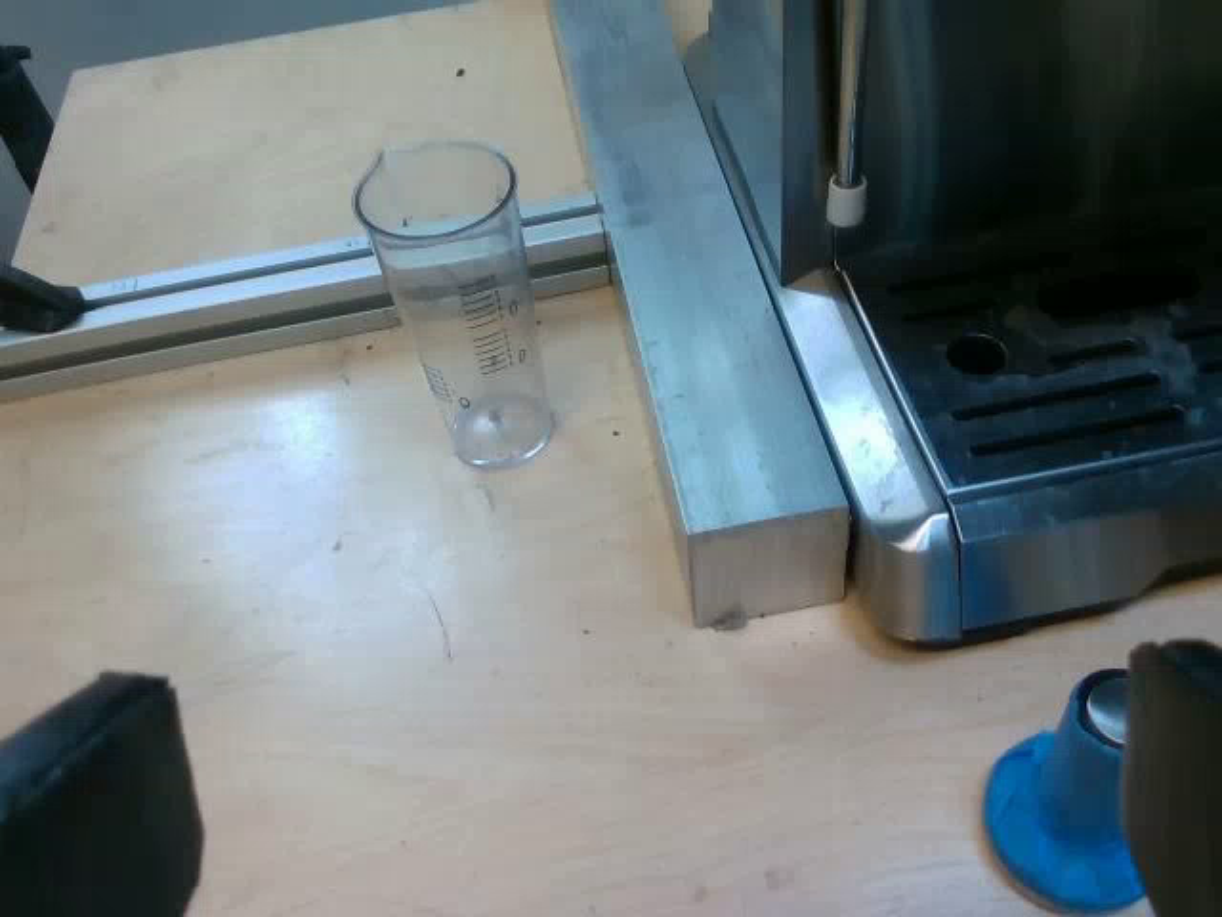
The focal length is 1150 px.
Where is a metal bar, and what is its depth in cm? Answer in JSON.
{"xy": [726, 383], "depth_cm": 39.2}
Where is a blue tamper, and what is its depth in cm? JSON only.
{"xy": [1051, 826], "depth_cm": 31.6}
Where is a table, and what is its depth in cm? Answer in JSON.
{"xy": [382, 669], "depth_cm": 39.3}
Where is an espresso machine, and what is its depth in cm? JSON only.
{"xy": [1070, 421], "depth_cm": 35.7}
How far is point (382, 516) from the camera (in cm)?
43.8
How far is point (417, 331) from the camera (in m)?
0.395
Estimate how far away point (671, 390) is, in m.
0.392
